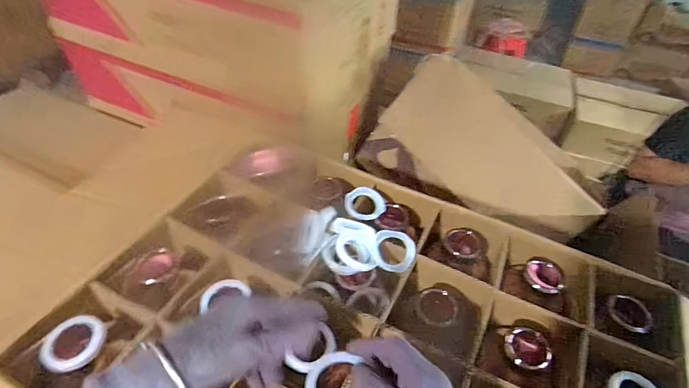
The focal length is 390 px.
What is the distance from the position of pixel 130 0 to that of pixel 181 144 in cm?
29.4

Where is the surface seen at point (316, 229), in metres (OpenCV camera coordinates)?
(-0.037, 0.048, 0.531)

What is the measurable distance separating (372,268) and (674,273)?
37.82 inches

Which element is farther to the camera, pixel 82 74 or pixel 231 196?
pixel 82 74

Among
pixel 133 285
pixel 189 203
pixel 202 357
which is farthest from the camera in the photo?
pixel 189 203

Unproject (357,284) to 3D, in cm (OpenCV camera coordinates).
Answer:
(1.9, 12.0, 51.7)

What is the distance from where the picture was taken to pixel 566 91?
189.5cm

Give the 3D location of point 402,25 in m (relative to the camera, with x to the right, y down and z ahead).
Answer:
(0.310, -0.884, 2.076)

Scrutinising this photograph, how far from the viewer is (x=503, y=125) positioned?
102.3cm

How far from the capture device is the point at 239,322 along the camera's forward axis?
309mm

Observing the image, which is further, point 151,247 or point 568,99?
point 568,99

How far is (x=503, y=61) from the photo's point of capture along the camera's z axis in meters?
2.160

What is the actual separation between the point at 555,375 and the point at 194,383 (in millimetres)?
407

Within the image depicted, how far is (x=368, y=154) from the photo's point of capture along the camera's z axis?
3.461 feet

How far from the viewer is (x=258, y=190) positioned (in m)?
0.620

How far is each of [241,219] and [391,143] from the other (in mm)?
556

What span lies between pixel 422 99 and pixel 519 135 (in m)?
0.288

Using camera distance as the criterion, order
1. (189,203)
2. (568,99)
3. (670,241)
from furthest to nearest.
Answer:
(568,99), (670,241), (189,203)

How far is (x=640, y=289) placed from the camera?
0.486m

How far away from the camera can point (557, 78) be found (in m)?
1.928

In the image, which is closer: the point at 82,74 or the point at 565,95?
the point at 82,74

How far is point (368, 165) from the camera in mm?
1059

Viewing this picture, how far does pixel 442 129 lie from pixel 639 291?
2.302 ft
